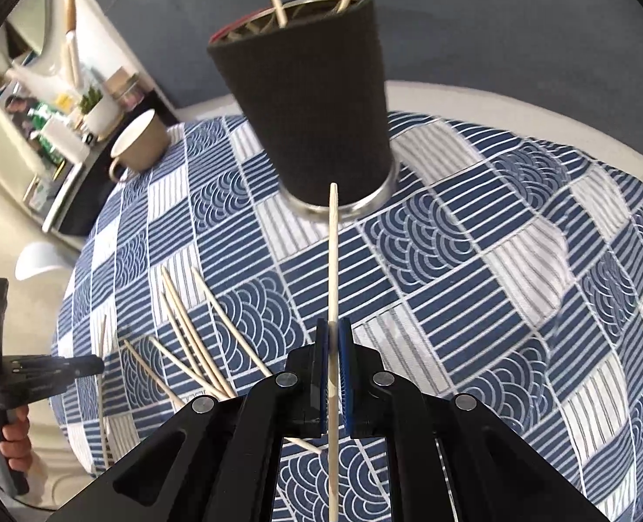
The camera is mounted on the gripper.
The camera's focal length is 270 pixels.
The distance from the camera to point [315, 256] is 22.1 centimetres.
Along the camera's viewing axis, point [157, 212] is 30.9 centimetres out.
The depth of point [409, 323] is 18.0 centimetres.
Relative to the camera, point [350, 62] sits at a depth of 11.5 centimetres.
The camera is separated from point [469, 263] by 18.5 centimetres.
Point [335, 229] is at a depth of 14.5 centimetres.
